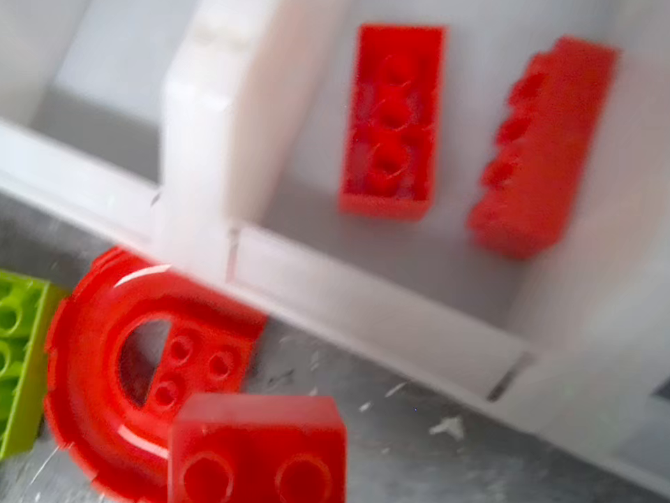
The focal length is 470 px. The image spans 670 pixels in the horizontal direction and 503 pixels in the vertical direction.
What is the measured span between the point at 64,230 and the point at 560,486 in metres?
0.219

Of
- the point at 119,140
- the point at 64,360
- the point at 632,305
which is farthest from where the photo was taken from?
the point at 119,140

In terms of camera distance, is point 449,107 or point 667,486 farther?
point 449,107

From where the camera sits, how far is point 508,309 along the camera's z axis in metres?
0.187

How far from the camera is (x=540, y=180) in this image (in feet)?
0.537

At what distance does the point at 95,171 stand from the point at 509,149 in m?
0.141

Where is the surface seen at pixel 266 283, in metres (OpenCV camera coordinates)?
(-0.024, 0.010, 0.154)

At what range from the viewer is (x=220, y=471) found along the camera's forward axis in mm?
78

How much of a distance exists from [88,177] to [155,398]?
0.078 metres

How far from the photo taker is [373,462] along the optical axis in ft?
0.586

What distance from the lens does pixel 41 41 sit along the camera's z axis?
19.4 centimetres

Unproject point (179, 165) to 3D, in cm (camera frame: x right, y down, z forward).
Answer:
(-4.7, -2.4, 13.5)

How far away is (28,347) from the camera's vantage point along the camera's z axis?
0.530 ft

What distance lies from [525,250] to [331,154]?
0.263 ft

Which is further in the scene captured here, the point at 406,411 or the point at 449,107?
the point at 449,107

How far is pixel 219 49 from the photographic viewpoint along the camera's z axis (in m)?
0.123

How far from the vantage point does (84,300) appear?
0.573ft

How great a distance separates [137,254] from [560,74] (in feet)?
0.523

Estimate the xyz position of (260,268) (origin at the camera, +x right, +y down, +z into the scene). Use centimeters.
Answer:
(-2.6, 0.5, 15.1)

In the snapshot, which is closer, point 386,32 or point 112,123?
point 386,32

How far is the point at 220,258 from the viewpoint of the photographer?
151 millimetres

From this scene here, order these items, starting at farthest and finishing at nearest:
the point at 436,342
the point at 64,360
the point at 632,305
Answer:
the point at 64,360
the point at 436,342
the point at 632,305

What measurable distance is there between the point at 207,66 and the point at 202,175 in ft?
0.091
